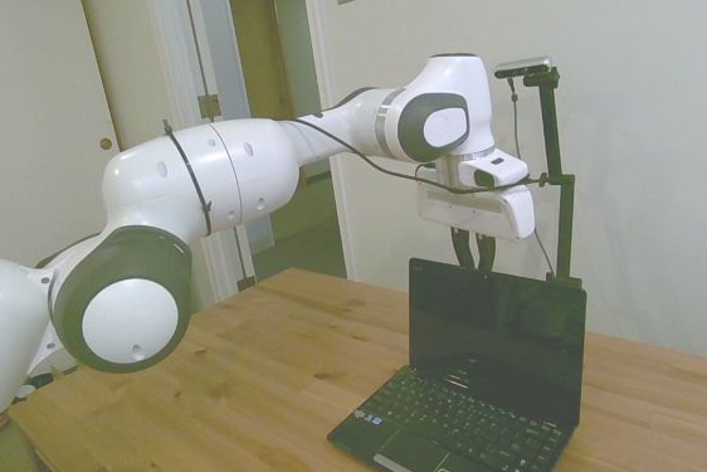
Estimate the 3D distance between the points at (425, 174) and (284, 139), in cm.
31.6
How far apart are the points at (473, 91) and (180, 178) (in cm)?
38.2
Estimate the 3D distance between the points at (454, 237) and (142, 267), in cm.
49.2
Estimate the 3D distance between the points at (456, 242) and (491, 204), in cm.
11.1
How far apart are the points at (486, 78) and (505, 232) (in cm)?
20.7
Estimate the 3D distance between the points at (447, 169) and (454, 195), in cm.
6.2
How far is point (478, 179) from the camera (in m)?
0.67
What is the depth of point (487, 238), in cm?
72.3
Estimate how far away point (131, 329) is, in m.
0.38
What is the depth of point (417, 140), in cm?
59.8
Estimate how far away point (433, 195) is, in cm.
77.3
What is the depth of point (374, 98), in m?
0.65
